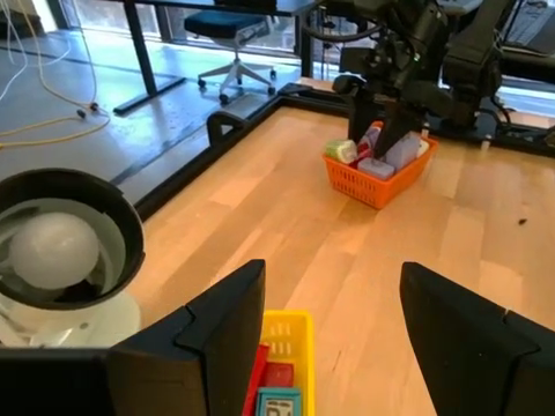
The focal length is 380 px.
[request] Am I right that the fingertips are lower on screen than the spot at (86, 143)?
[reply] Yes.
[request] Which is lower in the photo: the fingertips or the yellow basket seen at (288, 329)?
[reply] In the photo, the yellow basket seen at (288, 329) appears lower than the fingertips.
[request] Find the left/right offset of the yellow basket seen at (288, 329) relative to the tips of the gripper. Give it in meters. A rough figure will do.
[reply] Looks like 0.02m to the left.
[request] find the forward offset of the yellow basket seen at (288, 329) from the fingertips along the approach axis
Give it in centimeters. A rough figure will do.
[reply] Approx. 19cm.
